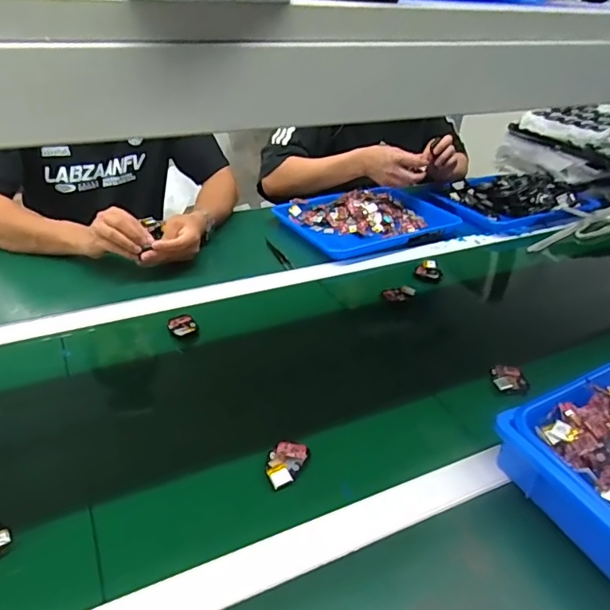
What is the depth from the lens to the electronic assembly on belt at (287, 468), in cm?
52.7
